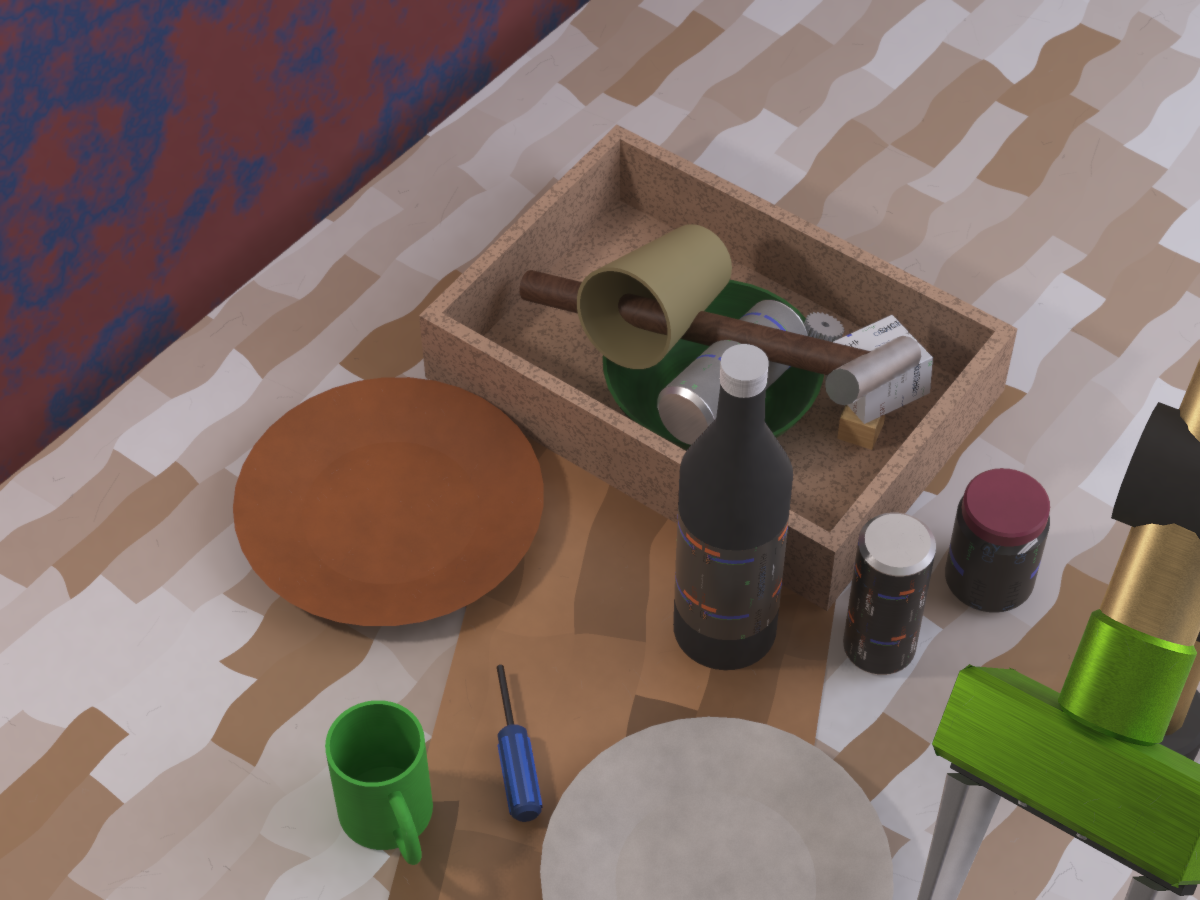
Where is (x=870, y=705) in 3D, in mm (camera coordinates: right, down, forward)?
(194, 183, 1618)

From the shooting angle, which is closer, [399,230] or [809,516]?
[809,516]

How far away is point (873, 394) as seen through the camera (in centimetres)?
171.0

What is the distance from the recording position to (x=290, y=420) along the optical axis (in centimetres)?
175.1

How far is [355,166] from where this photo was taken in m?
2.03

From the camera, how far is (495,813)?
5.132 feet

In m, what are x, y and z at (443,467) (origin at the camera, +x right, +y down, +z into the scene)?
(-0.121, 0.014, 1.744)

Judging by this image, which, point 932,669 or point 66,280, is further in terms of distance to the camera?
point 66,280

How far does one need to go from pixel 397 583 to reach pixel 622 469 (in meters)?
0.19

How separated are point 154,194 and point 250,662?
16.20 inches

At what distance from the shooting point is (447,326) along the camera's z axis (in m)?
1.74

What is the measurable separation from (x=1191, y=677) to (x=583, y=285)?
1.739 feet

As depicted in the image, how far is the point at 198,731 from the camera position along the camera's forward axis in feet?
5.27

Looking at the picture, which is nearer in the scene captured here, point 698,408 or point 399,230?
point 698,408

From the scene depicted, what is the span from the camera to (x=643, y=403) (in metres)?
1.77

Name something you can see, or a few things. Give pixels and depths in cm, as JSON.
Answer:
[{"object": "mug", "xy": [375, 757], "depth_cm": 157.1}, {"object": "cup", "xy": [676, 284], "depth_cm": 169.0}]

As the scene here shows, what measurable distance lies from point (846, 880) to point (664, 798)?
138 mm

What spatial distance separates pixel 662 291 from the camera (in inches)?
65.90
